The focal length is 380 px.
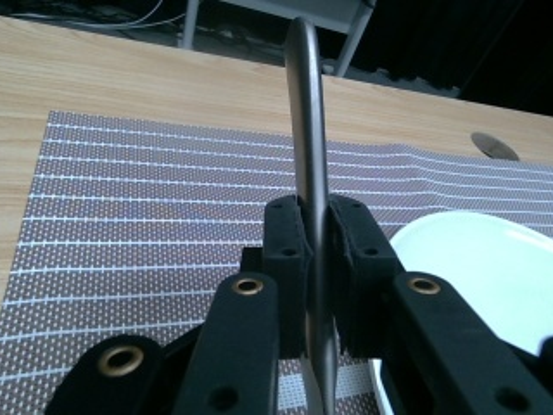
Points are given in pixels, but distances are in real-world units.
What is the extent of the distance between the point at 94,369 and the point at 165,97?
21.2 centimetres

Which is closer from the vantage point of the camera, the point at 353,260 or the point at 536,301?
the point at 353,260

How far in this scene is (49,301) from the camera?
0.132 metres

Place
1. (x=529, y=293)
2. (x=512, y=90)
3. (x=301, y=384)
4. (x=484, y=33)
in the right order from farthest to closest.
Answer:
(x=484, y=33) > (x=512, y=90) > (x=529, y=293) > (x=301, y=384)

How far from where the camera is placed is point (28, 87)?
20.5cm

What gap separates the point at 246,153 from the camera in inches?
8.85

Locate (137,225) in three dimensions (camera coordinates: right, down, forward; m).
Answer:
(-0.061, 0.008, 0.165)

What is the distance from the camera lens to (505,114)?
422 millimetres

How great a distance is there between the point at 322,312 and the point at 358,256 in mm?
23

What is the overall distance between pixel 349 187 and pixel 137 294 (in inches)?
5.54

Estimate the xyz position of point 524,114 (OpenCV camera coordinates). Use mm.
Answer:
(294, -109, 442)

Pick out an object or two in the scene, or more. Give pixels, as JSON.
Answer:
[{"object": "slim grey metal utensil handle", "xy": [306, 130]}]

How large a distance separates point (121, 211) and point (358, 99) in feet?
0.763

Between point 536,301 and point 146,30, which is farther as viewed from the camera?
point 146,30

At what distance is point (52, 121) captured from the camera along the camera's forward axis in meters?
0.193

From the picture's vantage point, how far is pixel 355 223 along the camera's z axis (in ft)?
0.293

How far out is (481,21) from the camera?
6.693 ft

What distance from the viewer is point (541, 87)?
117.8 centimetres
